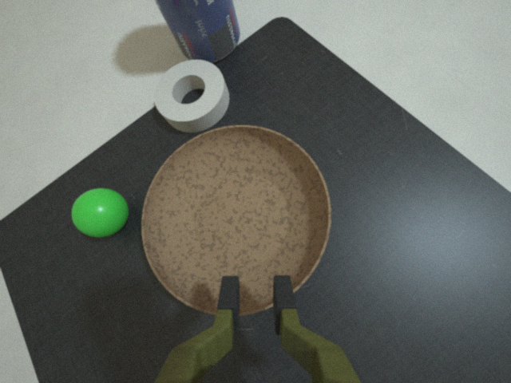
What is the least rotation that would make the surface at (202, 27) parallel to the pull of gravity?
Approximately 0°
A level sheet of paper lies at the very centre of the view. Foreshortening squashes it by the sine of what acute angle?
Approximately 71°
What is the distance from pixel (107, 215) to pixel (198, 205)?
Approximately 3 in
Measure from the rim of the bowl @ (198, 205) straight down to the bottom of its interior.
Approximately 1 in
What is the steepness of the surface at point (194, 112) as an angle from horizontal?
Approximately 0°
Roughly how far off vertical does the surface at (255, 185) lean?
Approximately 90°
